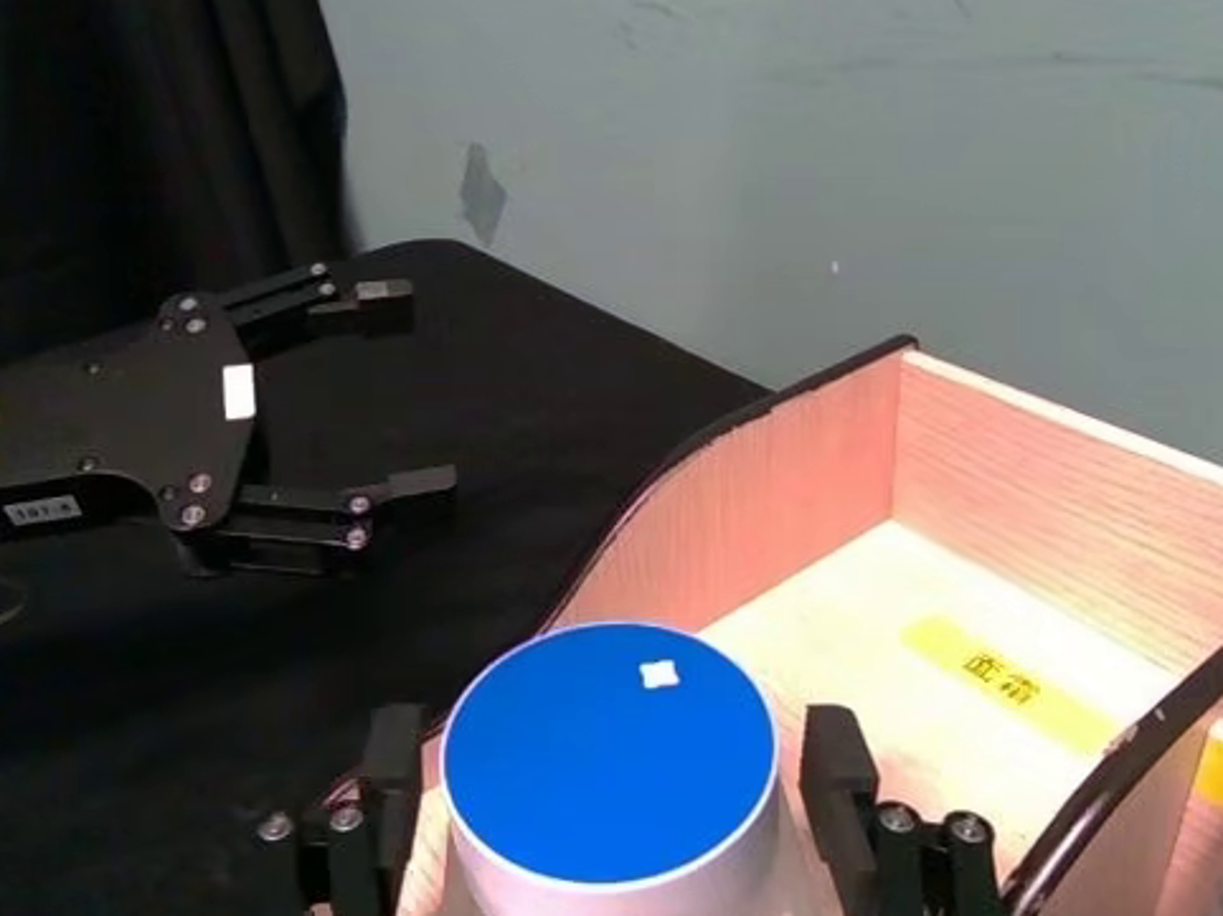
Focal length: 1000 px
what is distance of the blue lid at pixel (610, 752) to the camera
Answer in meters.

0.138 m.

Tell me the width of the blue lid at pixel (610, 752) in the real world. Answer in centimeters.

4.5 cm.

